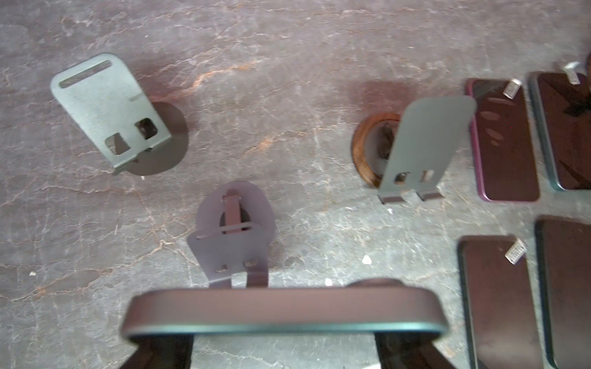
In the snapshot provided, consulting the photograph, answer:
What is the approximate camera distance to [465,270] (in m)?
0.261

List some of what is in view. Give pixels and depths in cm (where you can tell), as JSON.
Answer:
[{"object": "dark phone", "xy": [283, 312]}, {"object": "purple phone stand", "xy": [232, 246]}, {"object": "green-grey stand", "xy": [103, 113], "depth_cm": 18.5}]

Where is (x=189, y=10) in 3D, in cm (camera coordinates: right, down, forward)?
(-14.1, -21.7, 29.0)

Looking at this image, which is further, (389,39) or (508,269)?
(389,39)

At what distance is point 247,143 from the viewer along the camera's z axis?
26.8 cm

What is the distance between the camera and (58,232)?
0.231 metres

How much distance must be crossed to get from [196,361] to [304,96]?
27.7 cm

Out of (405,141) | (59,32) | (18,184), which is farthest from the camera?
(59,32)

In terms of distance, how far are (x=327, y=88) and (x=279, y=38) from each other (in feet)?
0.299

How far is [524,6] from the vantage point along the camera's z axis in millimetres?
341

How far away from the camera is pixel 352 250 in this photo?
10.21 inches

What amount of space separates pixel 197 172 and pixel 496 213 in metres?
0.355

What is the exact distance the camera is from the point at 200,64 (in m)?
0.278

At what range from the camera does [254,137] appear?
0.884 feet

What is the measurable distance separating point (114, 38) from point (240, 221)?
0.907 feet

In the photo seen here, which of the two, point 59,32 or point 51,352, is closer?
point 51,352

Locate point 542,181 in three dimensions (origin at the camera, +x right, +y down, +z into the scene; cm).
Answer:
(30.3, -0.4, 29.7)

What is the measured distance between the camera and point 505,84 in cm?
30.3
